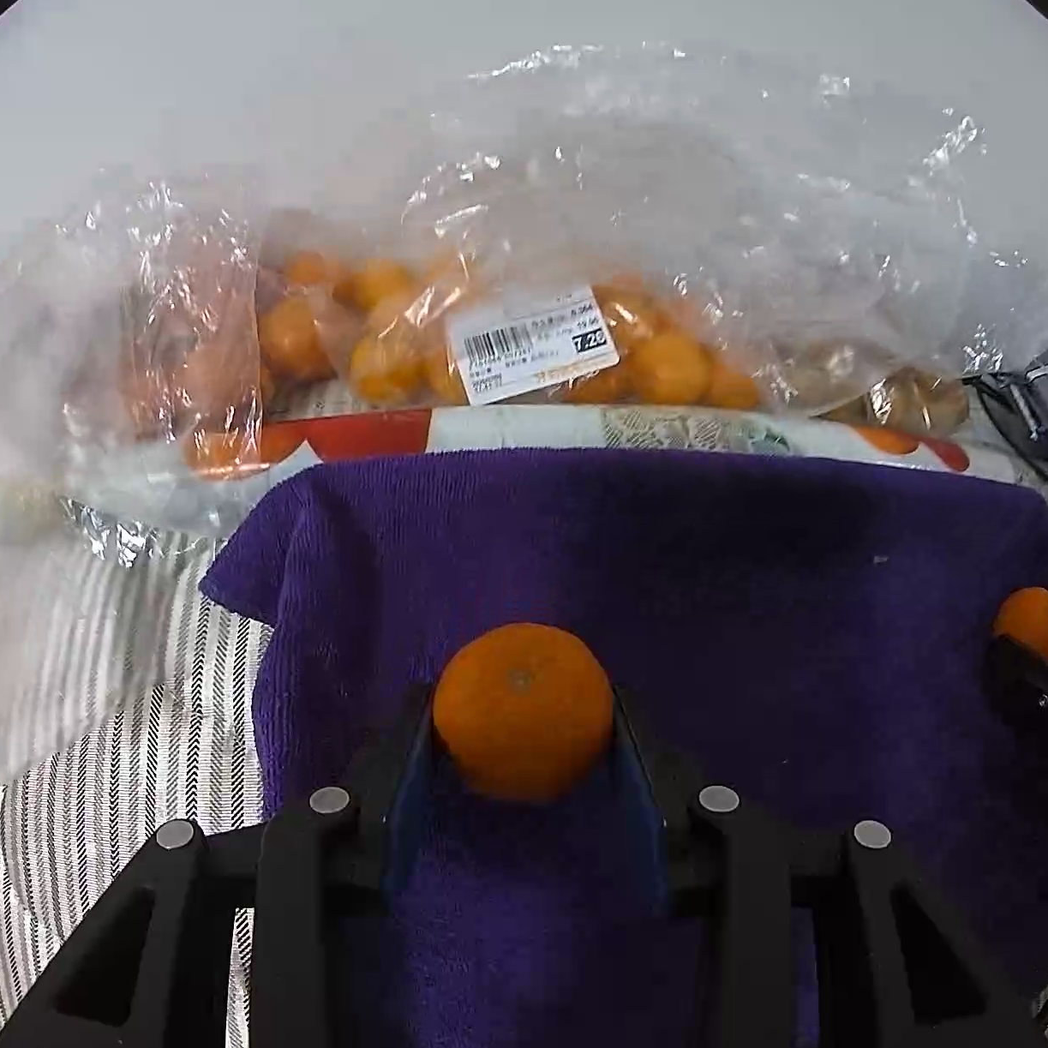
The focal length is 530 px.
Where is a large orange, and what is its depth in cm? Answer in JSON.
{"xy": [523, 699], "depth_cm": 9.8}
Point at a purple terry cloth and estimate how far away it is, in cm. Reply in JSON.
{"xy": [794, 619], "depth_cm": 15.8}
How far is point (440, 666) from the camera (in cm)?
13.8
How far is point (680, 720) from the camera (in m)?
0.14
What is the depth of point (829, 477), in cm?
15.4
